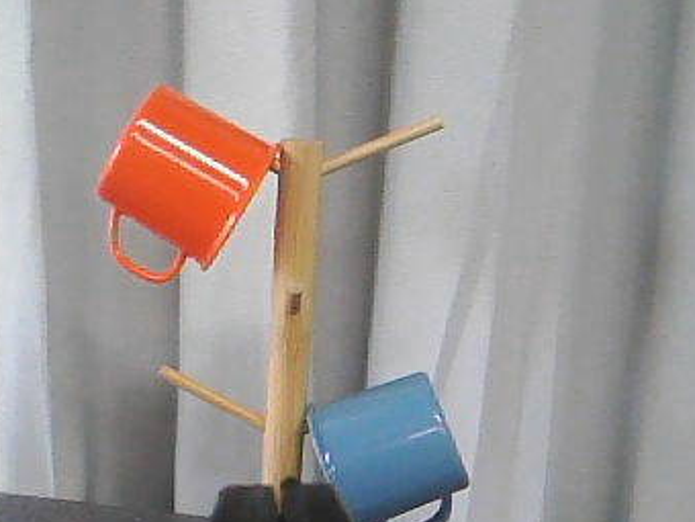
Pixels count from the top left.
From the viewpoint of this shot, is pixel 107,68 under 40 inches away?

Yes.

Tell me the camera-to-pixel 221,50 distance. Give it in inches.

25.4

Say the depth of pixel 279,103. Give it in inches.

25.4

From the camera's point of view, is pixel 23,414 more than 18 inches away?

Yes.

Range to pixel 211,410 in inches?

27.8

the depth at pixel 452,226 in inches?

25.5

